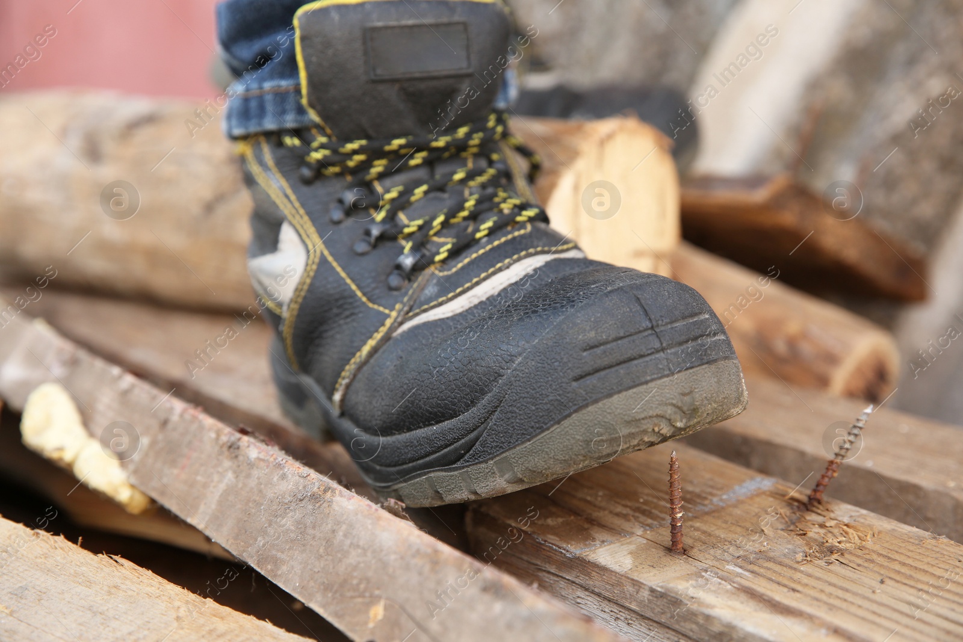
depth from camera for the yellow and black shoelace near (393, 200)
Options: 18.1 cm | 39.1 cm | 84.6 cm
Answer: 39.1 cm
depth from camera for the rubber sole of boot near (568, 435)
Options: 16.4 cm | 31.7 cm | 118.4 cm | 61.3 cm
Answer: 31.7 cm
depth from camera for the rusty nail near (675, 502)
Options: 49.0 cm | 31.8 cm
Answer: 31.8 cm
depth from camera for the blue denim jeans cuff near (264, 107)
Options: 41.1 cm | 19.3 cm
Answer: 41.1 cm
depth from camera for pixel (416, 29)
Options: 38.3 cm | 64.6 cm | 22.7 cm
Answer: 38.3 cm
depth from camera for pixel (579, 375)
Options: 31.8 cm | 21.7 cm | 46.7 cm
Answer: 31.8 cm
